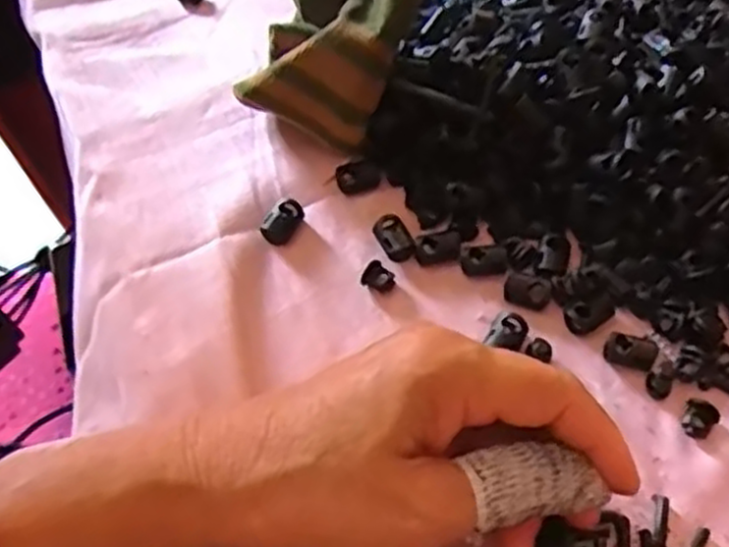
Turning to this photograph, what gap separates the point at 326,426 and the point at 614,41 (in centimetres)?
23.1

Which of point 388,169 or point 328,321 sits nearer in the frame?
point 328,321

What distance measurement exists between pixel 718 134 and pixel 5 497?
0.30 meters

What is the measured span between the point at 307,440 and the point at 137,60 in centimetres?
26.2

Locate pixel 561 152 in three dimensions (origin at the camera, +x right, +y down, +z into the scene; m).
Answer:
(0.087, -0.053, 0.336)

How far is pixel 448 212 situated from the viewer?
34.9 centimetres

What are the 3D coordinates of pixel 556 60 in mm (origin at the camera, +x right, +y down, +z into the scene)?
(89, -98, 350)

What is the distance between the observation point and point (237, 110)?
0.39m

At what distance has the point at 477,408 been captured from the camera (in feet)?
0.79

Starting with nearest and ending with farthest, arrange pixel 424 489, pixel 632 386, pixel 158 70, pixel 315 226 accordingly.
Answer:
1. pixel 424 489
2. pixel 632 386
3. pixel 315 226
4. pixel 158 70

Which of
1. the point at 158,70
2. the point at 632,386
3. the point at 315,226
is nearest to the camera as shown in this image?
the point at 632,386

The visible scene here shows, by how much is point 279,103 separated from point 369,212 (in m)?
0.07

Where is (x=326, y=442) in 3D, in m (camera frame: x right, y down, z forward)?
(-0.011, 0.050, 0.233)

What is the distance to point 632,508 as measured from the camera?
280 mm

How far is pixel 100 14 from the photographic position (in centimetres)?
42.6

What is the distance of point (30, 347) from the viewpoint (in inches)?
27.01

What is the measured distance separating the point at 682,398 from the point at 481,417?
0.352ft

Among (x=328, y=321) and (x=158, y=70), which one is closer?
(x=328, y=321)

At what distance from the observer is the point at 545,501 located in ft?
0.81

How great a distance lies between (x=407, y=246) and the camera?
0.34 meters

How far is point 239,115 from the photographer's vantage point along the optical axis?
38.8 cm

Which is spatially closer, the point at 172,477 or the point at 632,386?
the point at 172,477

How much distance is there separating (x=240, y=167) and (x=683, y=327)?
0.21 m
